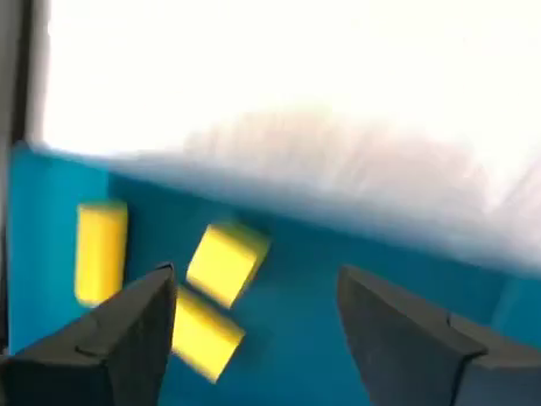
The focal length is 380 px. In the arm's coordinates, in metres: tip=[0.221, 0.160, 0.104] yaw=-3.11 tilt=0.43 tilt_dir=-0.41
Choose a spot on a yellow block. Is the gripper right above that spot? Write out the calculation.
Yellow block: pixel (102, 219)
Where the gripper would land: (321, 214)
Gap right in the image ~ -0.132 m
Gap up in the image ~ -0.006 m
Image right, in the arm's axes = (cos(yaw), sin(yaw)) = (cos(-3.11), sin(-3.11)) = (-1.000, -0.032)
Image up, in the arm's axes = (-sin(yaw), cos(yaw)) = (0.032, -1.000)
Move = gap right * image right + gap up * image up = -0.132 * (-1.000, -0.032) + (-0.006) * (0.032, -1.000) = (0.132, 0.010) m
Goal = tip + move = (0.221, 0.160) + (0.132, 0.010) = (0.353, 0.170) m
Distance to move = sqrt(0.132**2 + 0.010**2) = 0.132 m
Lined up (within 0.02 m)? 0.132 >= 0.02, so no
